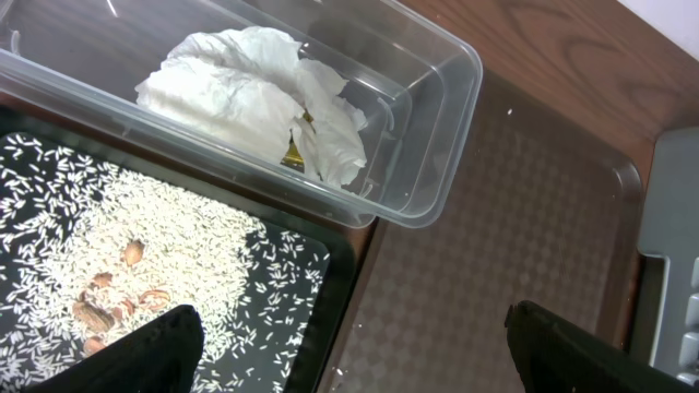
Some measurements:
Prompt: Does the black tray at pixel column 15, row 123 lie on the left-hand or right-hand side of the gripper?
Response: Left.

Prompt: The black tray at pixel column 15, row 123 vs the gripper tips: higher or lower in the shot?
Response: Higher.

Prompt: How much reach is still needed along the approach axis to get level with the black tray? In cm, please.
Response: 16.5 centimetres.

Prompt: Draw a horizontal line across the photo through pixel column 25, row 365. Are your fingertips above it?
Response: Yes.

